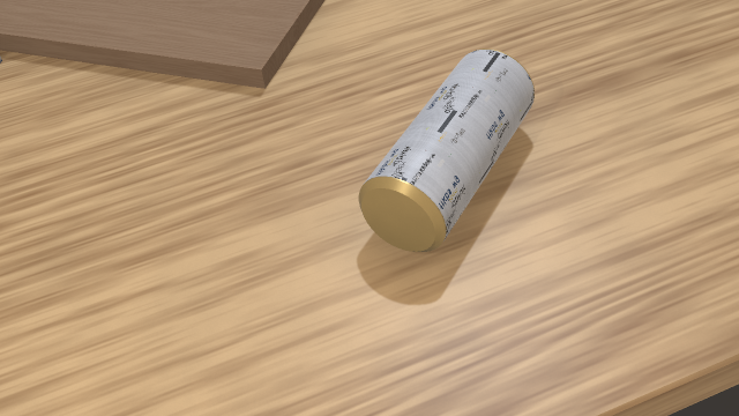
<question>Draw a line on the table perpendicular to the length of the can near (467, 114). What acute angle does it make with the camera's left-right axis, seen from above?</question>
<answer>34 degrees</answer>
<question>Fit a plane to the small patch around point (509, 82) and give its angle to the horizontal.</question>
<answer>40 degrees</answer>
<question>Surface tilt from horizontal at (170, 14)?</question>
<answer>0 degrees</answer>
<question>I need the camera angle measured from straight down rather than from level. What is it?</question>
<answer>45 degrees</answer>
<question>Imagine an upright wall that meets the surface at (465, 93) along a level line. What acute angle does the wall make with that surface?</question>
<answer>88 degrees</answer>
